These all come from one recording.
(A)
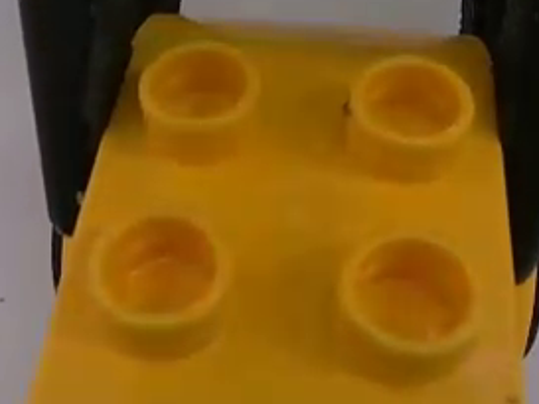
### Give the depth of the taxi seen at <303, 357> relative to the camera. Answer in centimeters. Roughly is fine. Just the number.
5

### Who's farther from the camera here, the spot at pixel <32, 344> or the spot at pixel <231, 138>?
spot at pixel <32, 344>

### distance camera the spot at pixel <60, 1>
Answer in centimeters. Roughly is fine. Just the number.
6

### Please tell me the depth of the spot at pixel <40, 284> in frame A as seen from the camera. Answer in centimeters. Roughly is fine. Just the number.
12

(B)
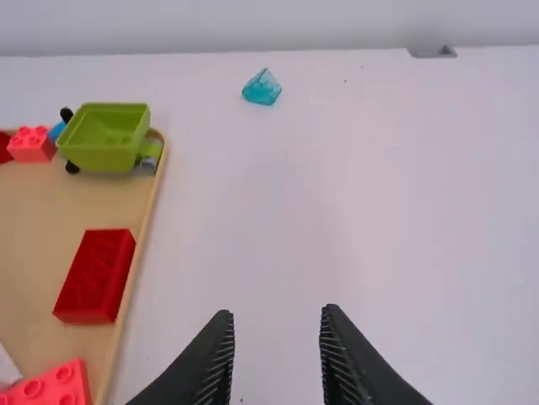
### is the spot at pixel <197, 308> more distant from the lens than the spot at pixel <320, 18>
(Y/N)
N

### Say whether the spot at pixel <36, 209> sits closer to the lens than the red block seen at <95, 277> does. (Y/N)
N

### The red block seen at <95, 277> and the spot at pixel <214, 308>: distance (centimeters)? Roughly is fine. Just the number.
8

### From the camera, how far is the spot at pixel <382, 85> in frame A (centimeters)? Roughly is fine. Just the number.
6

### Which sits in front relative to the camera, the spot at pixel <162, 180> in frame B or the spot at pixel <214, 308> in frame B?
spot at pixel <214, 308> in frame B

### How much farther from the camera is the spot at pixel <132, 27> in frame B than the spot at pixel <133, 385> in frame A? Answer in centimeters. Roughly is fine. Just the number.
42

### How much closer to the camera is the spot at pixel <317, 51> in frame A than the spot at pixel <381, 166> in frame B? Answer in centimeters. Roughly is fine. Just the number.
25

